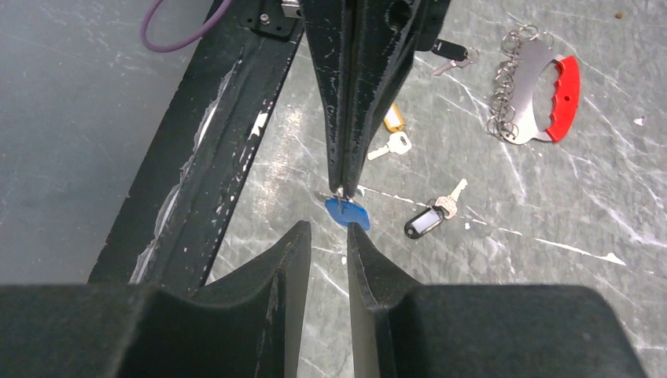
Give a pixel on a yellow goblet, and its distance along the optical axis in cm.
no yellow goblet visible
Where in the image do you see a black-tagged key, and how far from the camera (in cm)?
(427, 223), 37.7 centimetres
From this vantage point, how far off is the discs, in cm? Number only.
no discs visible
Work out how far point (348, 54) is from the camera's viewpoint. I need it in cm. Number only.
12.4
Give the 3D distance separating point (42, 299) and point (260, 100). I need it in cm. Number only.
40.8
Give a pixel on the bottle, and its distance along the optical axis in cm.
not visible
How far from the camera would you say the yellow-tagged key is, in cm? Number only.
40.8
